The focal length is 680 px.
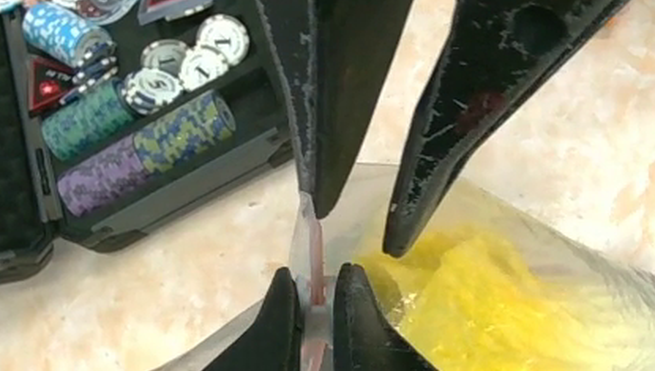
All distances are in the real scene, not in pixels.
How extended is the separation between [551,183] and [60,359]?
38.9 cm

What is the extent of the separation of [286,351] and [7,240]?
1.537ft

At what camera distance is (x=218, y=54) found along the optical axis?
0.518 meters

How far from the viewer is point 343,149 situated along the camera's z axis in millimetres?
152

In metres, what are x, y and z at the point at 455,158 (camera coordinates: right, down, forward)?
(0.023, -0.005, 0.122)

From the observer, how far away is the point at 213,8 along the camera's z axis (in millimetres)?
541

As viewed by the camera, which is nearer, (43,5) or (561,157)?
(561,157)

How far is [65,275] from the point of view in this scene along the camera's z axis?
553 millimetres

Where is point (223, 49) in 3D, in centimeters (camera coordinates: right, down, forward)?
(-7.9, -10.3, 52.0)

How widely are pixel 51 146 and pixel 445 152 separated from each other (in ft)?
1.513

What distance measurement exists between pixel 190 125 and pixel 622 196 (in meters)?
0.293

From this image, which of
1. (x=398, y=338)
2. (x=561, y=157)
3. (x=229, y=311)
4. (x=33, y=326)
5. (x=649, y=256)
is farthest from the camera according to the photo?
(x=33, y=326)

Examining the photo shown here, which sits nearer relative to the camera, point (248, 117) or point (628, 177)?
point (628, 177)

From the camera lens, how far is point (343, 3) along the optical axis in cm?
11.9

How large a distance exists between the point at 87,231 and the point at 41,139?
3.66 inches

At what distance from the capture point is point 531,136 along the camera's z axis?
46.3 centimetres

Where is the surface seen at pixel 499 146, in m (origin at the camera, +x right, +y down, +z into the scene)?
(0.118, -0.027, 0.468)

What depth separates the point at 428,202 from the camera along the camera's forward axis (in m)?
0.138

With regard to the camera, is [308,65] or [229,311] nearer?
[308,65]

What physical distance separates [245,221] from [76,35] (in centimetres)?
20.2

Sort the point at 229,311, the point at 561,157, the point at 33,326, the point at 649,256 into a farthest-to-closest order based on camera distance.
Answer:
the point at 33,326, the point at 229,311, the point at 561,157, the point at 649,256

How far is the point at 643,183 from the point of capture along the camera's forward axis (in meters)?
0.429

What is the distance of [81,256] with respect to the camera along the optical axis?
0.554 meters
